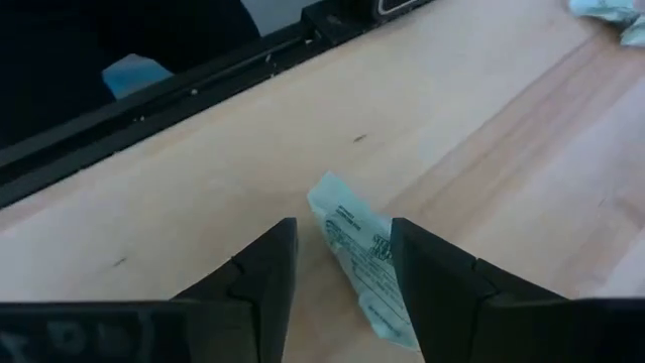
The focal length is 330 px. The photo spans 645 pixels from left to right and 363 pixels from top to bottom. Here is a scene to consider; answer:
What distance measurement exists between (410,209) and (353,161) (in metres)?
0.028

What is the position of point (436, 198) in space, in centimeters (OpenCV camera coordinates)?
(4.4, 0.6, 12.6)

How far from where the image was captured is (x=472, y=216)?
0.410 ft

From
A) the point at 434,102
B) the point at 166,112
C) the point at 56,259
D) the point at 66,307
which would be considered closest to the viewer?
the point at 66,307

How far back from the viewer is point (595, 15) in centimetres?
18.5

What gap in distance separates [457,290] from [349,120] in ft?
0.269

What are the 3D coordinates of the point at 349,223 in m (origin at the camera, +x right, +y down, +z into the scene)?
(0.009, 0.014, 0.113)

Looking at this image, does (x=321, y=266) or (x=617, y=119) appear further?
(x=617, y=119)

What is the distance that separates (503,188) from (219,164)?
111 millimetres

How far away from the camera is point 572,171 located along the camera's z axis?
0.141 meters

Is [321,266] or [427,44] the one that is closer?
[321,266]

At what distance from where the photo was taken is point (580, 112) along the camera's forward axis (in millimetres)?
155

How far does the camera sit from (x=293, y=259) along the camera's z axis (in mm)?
94

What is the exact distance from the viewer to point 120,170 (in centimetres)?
11.2

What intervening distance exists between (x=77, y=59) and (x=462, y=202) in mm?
159

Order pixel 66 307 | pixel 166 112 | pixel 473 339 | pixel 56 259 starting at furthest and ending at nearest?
pixel 166 112 > pixel 56 259 > pixel 473 339 > pixel 66 307

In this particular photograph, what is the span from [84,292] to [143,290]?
17 millimetres

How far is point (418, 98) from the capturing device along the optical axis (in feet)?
0.471

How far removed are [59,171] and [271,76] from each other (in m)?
0.083

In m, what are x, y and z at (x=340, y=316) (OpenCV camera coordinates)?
(0.006, 0.043, 0.104)

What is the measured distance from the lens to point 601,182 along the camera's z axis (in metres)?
0.141

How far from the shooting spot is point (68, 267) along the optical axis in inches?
3.87

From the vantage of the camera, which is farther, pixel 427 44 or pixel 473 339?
pixel 427 44
